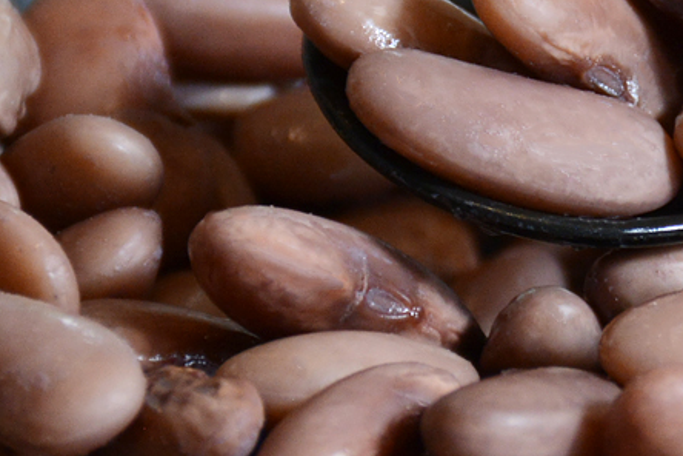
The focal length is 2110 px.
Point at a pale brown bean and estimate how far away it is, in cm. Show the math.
Position in the image: (514, 136)
Edge pixels: (348, 83), (677, 182)
Apparent span = √((677 - 348)² + (182 - 83)²) = 344 px
True span ≈ 2.3 cm
Depth = focal length · true span / apparent span = 2110 · 2.3 / 344 = 14.1 cm
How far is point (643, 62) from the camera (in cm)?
14.6
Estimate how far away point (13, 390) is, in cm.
12.2
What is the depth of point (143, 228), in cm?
14.4
